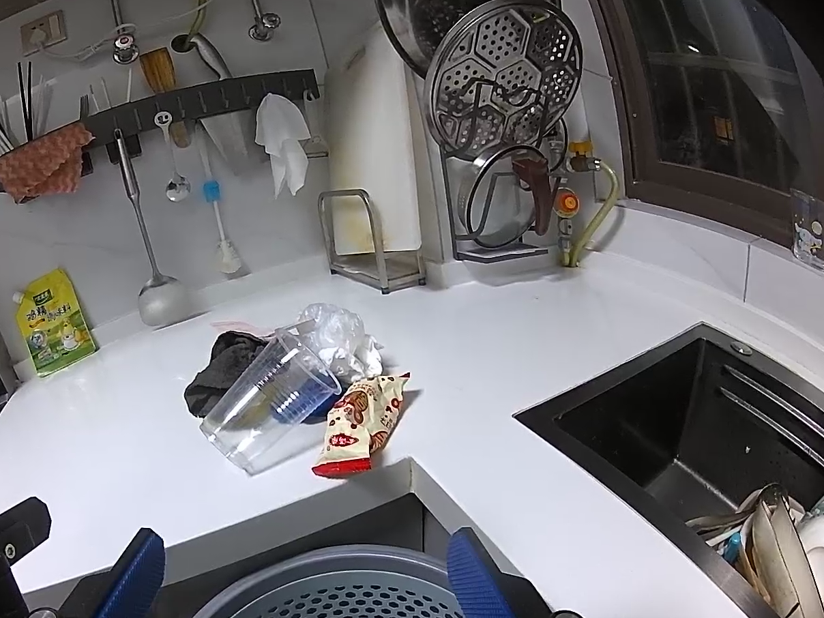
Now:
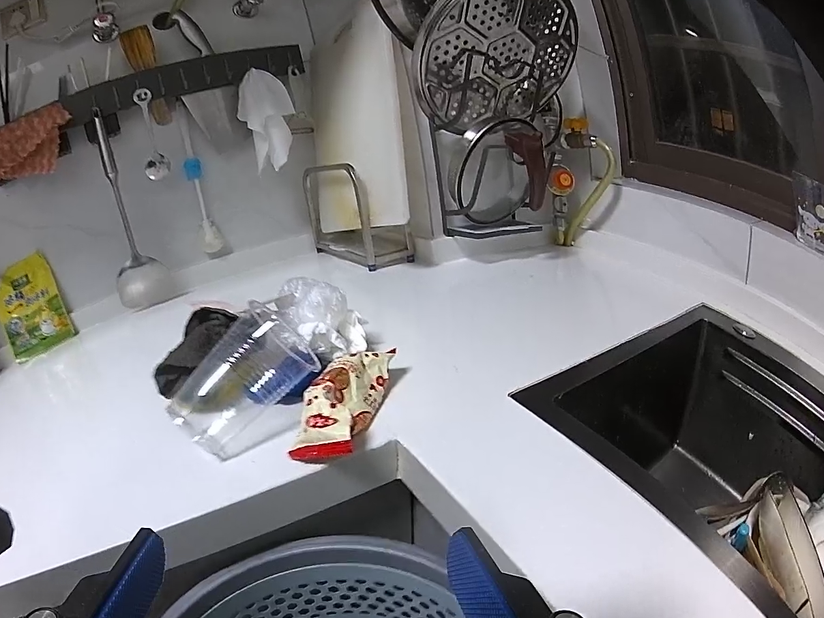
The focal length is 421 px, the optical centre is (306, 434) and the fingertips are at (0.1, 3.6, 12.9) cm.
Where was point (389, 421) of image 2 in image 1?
[403, 439]
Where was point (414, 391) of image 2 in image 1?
[425, 411]
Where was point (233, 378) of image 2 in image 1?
[261, 400]
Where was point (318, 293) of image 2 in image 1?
[337, 319]
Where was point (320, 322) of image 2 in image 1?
[339, 347]
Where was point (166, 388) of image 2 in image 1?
[196, 407]
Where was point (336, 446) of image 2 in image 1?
[356, 463]
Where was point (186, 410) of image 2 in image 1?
[217, 429]
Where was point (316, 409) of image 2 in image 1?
[338, 429]
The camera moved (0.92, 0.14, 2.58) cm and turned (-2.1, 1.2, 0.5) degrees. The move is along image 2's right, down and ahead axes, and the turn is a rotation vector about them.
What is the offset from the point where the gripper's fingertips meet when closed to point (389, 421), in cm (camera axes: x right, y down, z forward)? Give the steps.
Same point in image 1: (403, 439)
Lens distortion: small
Corrected for the turn = (403, 439) rotated by (2.1, -1.2, -0.5) degrees = (394, 423)
Disparity in x = 394 - 389 = 5 px, too small to triangulate
Estimated depth ≈ 29.0 cm
Right of the camera = (x - centre x) · depth / focal length = (389 - 306) · 29.0 / 421 = 5.7 cm
Down from the camera = (y - centre y) · depth / focal length = (421 - 434) · 29.0 / 421 = -0.9 cm
Offset = (right, down, depth) - fingertips = (5.7, -0.9, 29.0) - (0.1, 3.6, 12.9) = (5.6, -4.5, 16.1) cm
Between the fingers? no
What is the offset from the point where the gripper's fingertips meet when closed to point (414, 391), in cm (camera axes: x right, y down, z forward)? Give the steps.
Same point in image 1: (425, 411)
Lens distortion: small
Corrected for the turn = (425, 411) rotated by (2.1, -1.2, -0.5) degrees = (416, 395)
Disparity in y = 395 - 391 = 4 px, too small to triangulate
Estimated depth ≈ 31.4 cm
Right of the camera ≈ 8.3 cm
Down from the camera ≈ -3.3 cm
Offset = (right, down, depth) - fingertips = (8.3, -3.3, 31.4) - (0.1, 3.6, 12.9) = (8.2, -6.9, 18.5) cm
Between the fingers? no
